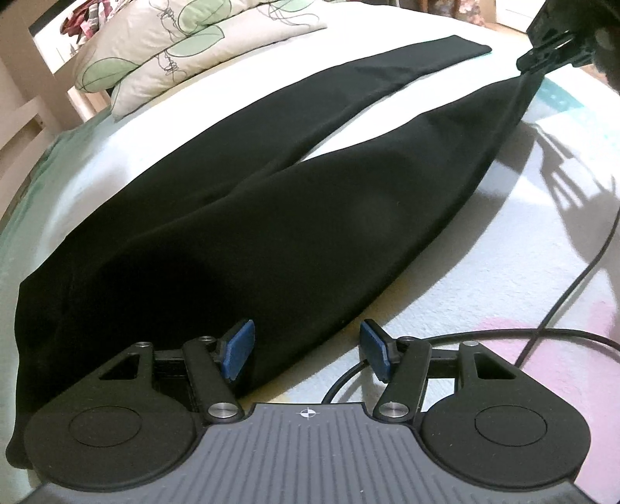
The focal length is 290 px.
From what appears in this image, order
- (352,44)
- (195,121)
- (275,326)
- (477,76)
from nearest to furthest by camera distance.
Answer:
(275,326) → (477,76) → (195,121) → (352,44)

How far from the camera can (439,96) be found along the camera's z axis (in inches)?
9.70

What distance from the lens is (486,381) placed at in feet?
0.21

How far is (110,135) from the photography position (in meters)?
0.48

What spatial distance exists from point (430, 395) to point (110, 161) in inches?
20.88

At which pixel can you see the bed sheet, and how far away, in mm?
(446, 294), 139 mm

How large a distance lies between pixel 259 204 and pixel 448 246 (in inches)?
4.57

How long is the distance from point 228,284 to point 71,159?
2.378 ft

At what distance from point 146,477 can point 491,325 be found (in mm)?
151

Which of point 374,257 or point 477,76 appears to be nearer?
point 374,257

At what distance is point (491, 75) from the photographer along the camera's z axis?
262 mm

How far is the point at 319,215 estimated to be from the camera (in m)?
0.17

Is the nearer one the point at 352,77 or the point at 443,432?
the point at 443,432

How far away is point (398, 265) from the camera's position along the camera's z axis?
5.85 inches

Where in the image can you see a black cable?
(558, 302)

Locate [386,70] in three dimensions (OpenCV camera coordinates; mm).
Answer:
(99, -244, 296)

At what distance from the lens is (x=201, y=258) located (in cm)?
15.7

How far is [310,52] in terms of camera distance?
1.384 ft

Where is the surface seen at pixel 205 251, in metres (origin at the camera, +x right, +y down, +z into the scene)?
(-0.058, -0.007, 0.158)
